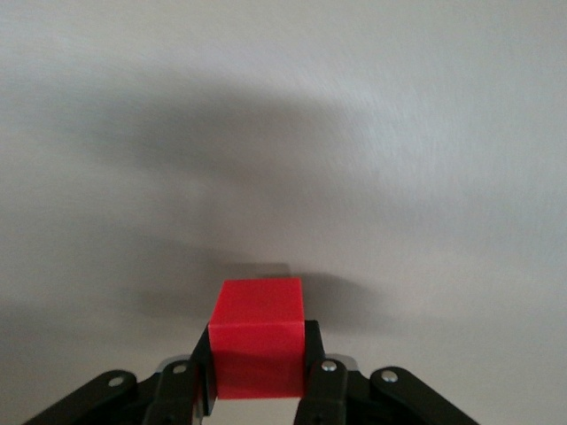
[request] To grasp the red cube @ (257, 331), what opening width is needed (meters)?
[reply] 0.035 m
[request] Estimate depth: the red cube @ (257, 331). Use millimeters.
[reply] 121 mm
